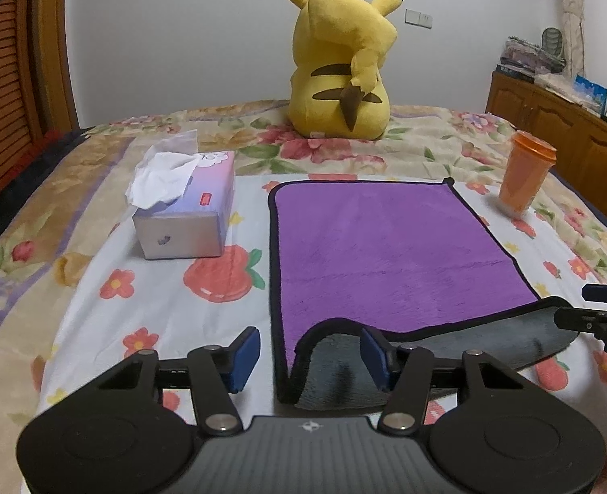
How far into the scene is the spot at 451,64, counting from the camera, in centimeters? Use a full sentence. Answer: The spot at 451,64 sits 138.1 cm from the camera.
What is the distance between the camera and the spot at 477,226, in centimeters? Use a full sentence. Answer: The spot at 477,226 sits 36.2 cm from the camera.
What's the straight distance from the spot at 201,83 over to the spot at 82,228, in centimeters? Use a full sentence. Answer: The actual distance between the spot at 201,83 and the spot at 82,228 is close to 132.6 cm.
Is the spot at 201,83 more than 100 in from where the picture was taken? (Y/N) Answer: N.
